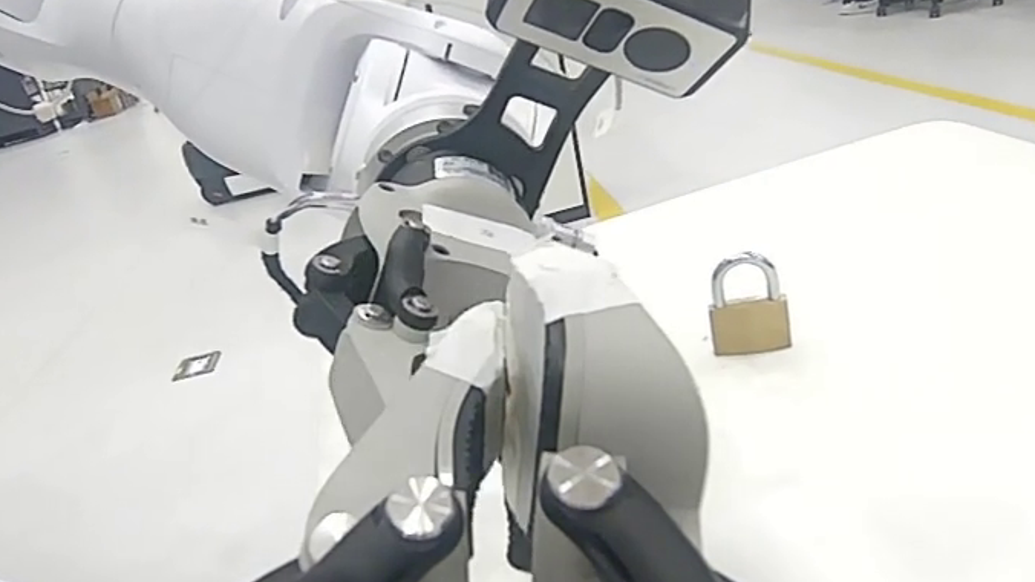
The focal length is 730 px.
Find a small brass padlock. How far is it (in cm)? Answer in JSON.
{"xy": [740, 323], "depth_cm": 43.0}
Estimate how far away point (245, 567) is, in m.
1.311
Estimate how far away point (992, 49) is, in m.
3.228
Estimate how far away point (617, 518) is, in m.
0.084
